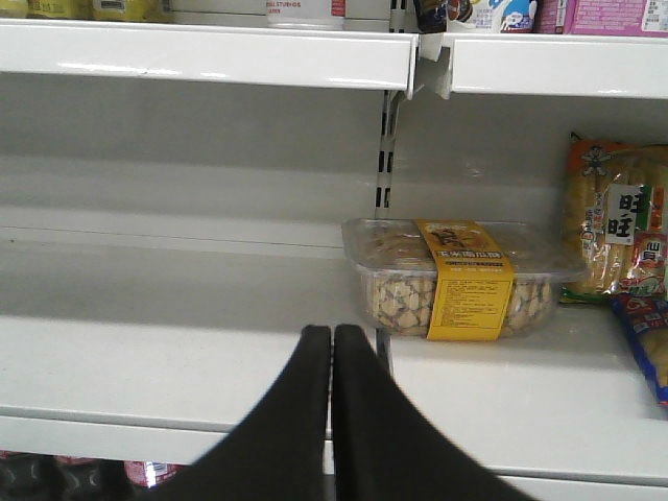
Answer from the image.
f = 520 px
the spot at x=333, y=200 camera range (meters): 0.71
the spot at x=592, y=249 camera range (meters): 0.62
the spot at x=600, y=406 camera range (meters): 0.44
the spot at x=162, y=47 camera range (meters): 0.31
